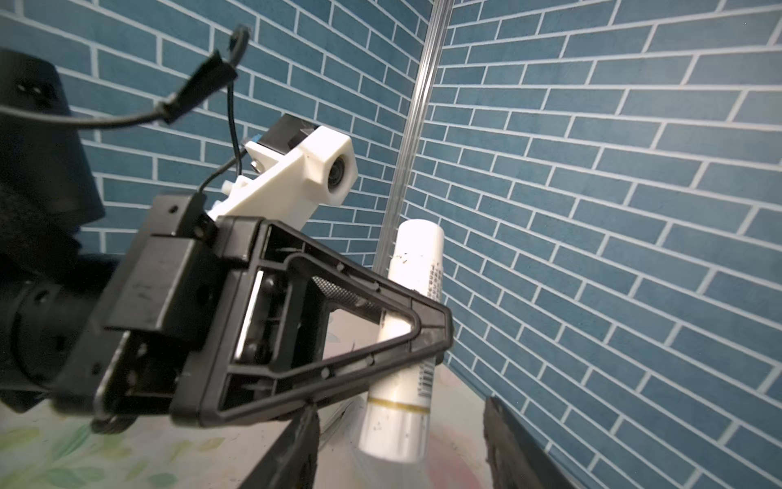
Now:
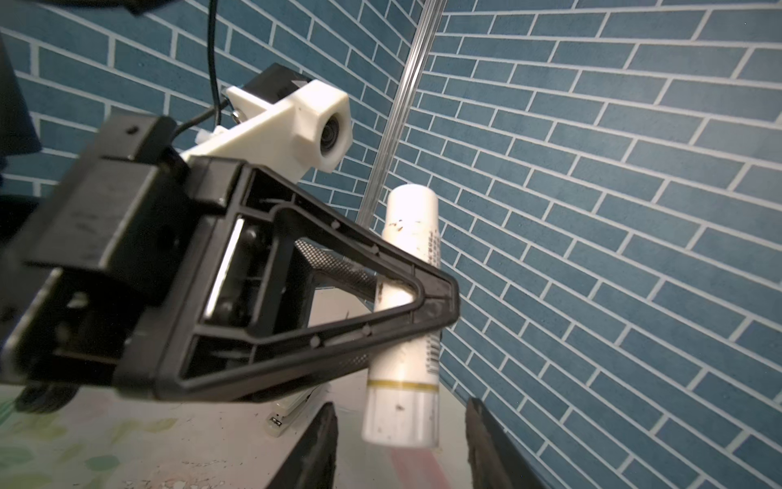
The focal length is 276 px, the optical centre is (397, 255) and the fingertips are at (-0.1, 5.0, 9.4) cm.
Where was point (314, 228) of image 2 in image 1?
[322, 271]
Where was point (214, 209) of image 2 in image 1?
[239, 264]
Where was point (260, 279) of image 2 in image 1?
[279, 319]
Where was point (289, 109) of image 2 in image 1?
[298, 159]
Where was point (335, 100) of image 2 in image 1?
[339, 145]
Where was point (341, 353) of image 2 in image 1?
[347, 381]
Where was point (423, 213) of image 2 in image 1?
[426, 248]
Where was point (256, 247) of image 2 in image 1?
[274, 293]
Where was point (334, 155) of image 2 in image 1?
[342, 189]
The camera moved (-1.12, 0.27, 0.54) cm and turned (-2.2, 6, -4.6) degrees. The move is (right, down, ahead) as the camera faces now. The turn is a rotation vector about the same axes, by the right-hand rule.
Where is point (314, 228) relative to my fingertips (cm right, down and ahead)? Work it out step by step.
In image 1: (322, 271)
Lens distortion: small
With the camera's turn undone = (322, 271) rotated by (2.2, -6, 4.6) degrees = (289, 253)
Disparity in x = 289 - 314 = -25 px
Pixels from centre = 289 - 397 = -108 px
Depth = (focal length * move right - pixels from centre * move ahead) / disparity = (276 * (-1.12) - (-108) * 0.54) / (-25) = (-309.12 - (-58.32)) / (-25) = -250.8 / (-25) = 10.0 cm
Right of the camera = (x - centre x) * depth / focal length = (314 - 397) * 10.0 / 276 = -3.0 cm
Down from the camera = (y - centre y) * depth / focal length = (228 - 255) * 10.0 / 276 = -1.0 cm
From the fingertips = (right, down, depth) - fingertips = (-3.0, -1.0, 10.0) - (-0.1, 5.0, 9.4) = (-2.9, -6.0, 0.6) cm
Would the fingertips close on that exact spot? no
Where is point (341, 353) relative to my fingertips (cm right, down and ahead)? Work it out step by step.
In image 1: (347, 381)
Lens distortion: small
With the camera's turn undone = (347, 381) rotated by (2.2, -6, 4.6) degrees = (308, 366)
Disparity in x = 308 - 341 = -33 px
Pixels from centre = 308 - 397 = -89 px
Depth = (focal length * move right - pixels from centre * move ahead) / disparity = (276 * (-1.12) - (-89) * 0.54) / (-33) = (-309.12 - (-48.06)) / (-33) = -261.06 / (-33) = 7.9 cm
Right of the camera ≈ -1.6 cm
Down from the camera ≈ 2.6 cm
From the fingertips = (right, down, depth) - fingertips = (-1.6, 2.6, 7.9) - (-0.1, 5.0, 9.4) = (-1.5, -2.4, -1.5) cm
Would the fingertips close on that exact spot? no
